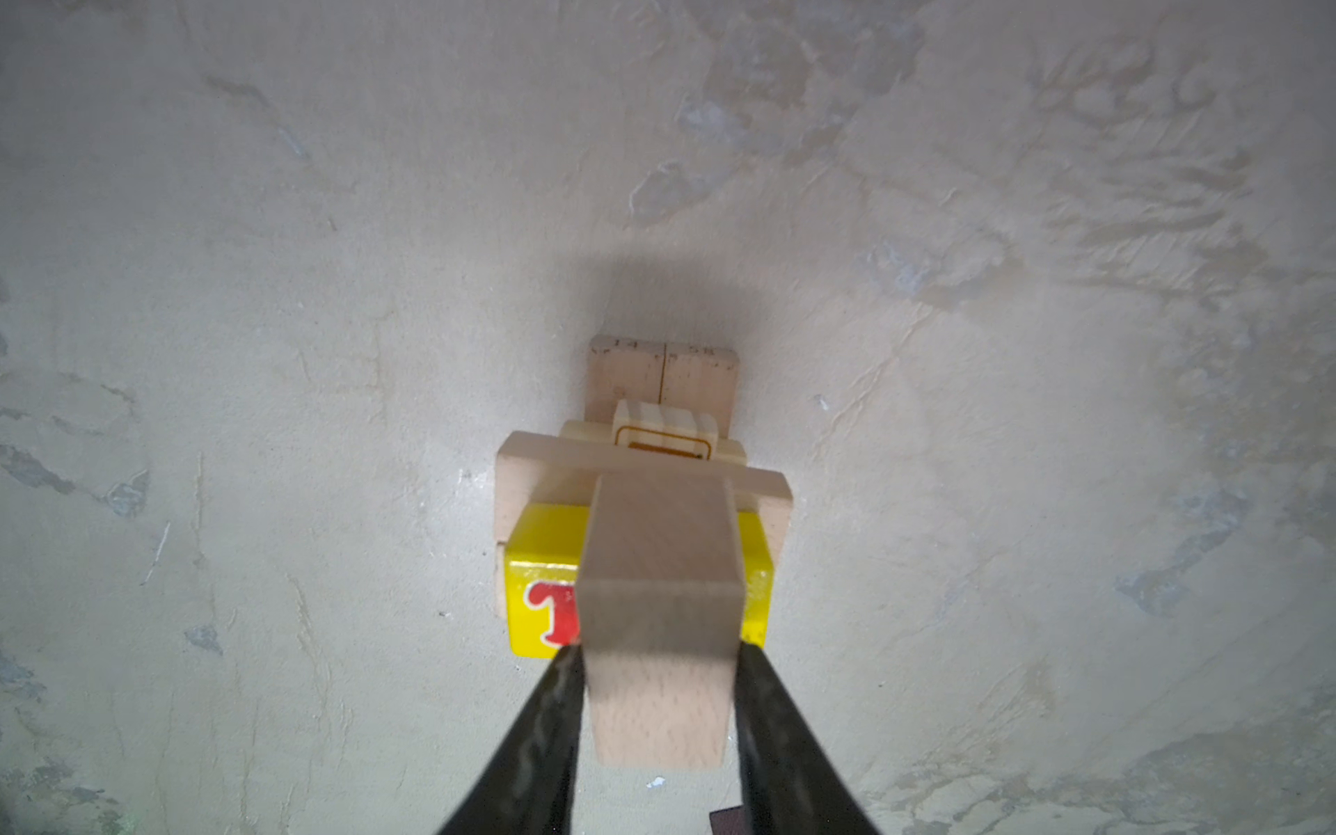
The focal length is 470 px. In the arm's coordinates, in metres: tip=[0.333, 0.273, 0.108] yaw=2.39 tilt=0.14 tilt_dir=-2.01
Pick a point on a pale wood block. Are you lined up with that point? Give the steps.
Pale wood block: pixel (660, 549)
Where the gripper would land: (655, 679)
Offset right in the image ≈ 0.000 m
Offset up in the image ≈ 0.028 m
Image right, in the arm's axes = (cos(yaw), sin(yaw)) = (cos(2.39), sin(2.39)) = (-0.731, 0.683)
Image up, in the arm's axes = (-sin(yaw), cos(yaw)) = (-0.683, -0.731)
Move = offset right × image right + offset up × image up = 0.000 × (-0.731, 0.683) + 0.028 × (-0.683, -0.731) = (-0.019, -0.020) m
Target = tip + move = (0.333, 0.273) + (-0.019, -0.020) = (0.314, 0.253) m
Distance to move = √((-0.019)² + (-0.020)²) = 0.028 m
Lined up (within 0.02 m)? 0.028 ≥ 0.02, so no
